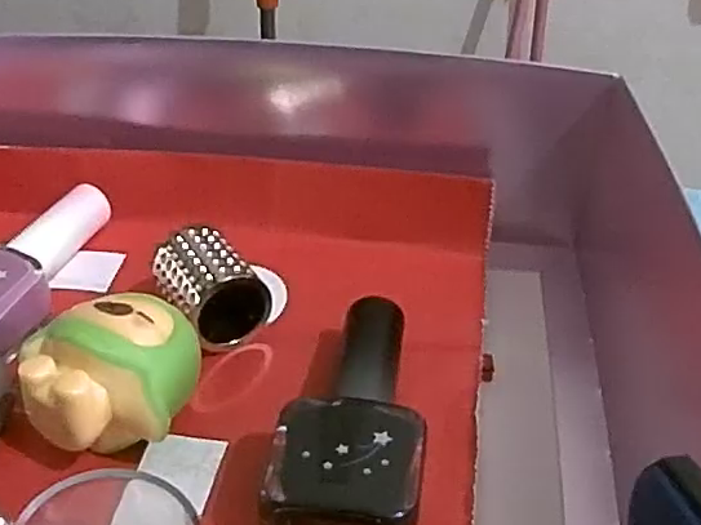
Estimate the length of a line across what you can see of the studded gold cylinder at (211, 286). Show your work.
Actual span ≈ 3.8 cm
Edge pixels: (167, 236), (252, 333)
Apparent span = √((252 − 167)² + (333 − 236)²) = 129 px
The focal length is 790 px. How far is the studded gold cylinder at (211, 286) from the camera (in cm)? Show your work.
Depth = focal length × actual span ÷ apparent span = 790 × 3.8 ÷ 129 = 23.3 cm
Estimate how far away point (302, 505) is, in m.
0.159
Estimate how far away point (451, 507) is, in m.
0.179
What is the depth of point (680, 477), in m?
0.093
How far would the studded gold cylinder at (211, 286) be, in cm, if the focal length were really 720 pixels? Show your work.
Depth = focal length × actual span ÷ apparent span = 720 × 3.8 ÷ 129 = 21.2 cm
